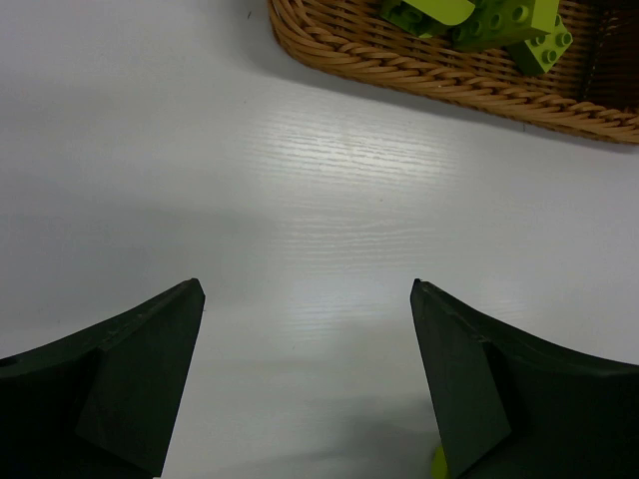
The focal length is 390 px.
the green plastic brick at (497, 22) offset from the gripper tips along pointing direction = 17 cm.
sideways alignment to the green plastic brick at (497, 22) = Right 11 cm.
